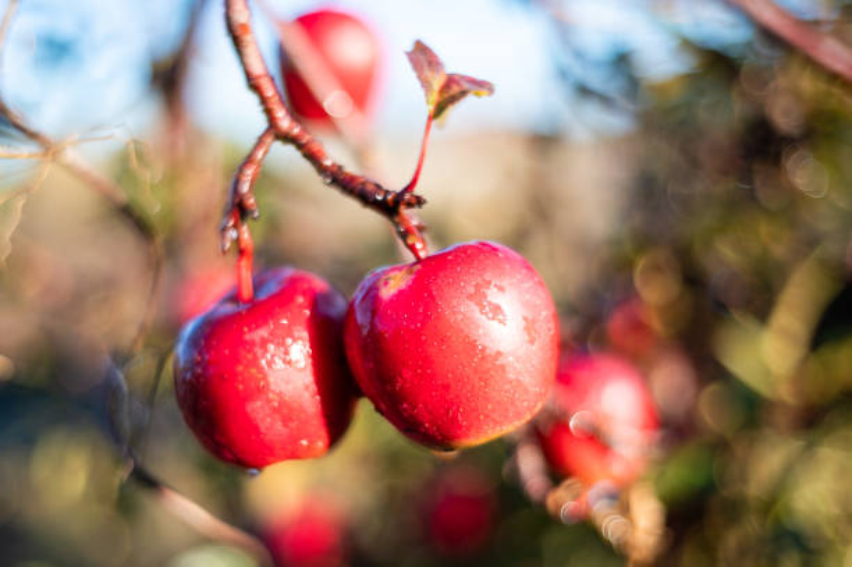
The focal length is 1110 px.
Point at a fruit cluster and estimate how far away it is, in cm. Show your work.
Location: (391, 344)
Edges: (177, 386), (556, 328)
Span in pixels = sqrt((556 - 177)^2 + (386 - 328)^2) = 383 px
Real span: about 10.8 cm
Distance = focal length * real span / span in pixels = 1110 * 10.8 / 383 = 31.3 cm
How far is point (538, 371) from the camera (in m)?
0.313
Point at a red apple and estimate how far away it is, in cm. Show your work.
Location: (455, 344)
Edges: (347, 355), (556, 330)
Span in pixels = sqrt((556 - 347)^2 + (355 - 330)^2) = 210 px
Real span: about 5.8 cm
Distance = focal length * real span / span in pixels = 1110 * 5.8 / 210 = 30.7 cm
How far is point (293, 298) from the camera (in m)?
0.334
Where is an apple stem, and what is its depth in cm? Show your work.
Location: (244, 263)
Edges: (242, 222), (245, 303)
Span in pixels = sqrt((245 - 242)^2 + (303 - 222)^2) = 81 px
Real span: about 2.4 cm
Distance = focal length * real span / span in pixels = 1110 * 2.4 / 81 = 32.9 cm
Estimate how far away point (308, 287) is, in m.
0.339
